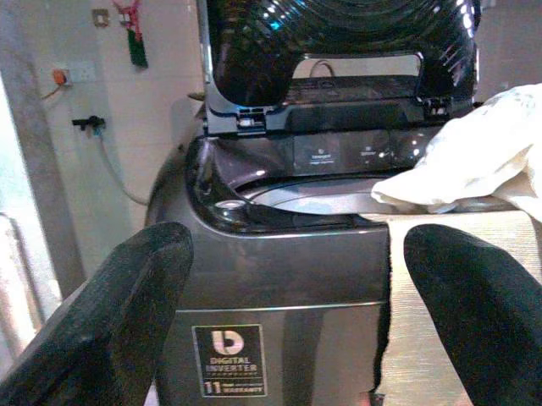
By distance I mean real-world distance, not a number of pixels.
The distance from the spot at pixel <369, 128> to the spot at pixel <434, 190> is 0.392 m.
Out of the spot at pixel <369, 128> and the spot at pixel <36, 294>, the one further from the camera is the spot at pixel <369, 128>.
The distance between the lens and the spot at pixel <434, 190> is 0.242 m.
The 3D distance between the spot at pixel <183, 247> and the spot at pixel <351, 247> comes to 0.144 m.
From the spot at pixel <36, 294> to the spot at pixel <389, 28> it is 0.544 m.
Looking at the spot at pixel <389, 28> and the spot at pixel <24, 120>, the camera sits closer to the spot at pixel <24, 120>.
